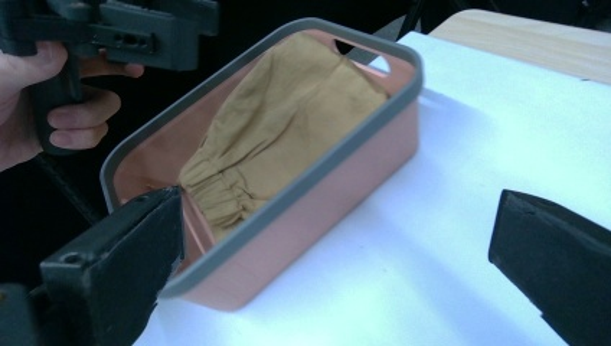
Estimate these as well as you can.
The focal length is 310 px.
Q: i need the depth for the point at (574, 231)
A: 0.04 meters
B: 0.06 meters
A: B: 0.06 meters
Q: How far back from the lens is the point at (533, 139)?
A: 0.17 meters
B: 0.26 meters
A: B: 0.26 meters
Q: Please estimate how far the point at (461, 32) lies from the point at (18, 113).
A: 1.94 meters
B: 0.95 meters
C: 0.47 meters
D: 3.93 meters
A: C: 0.47 meters
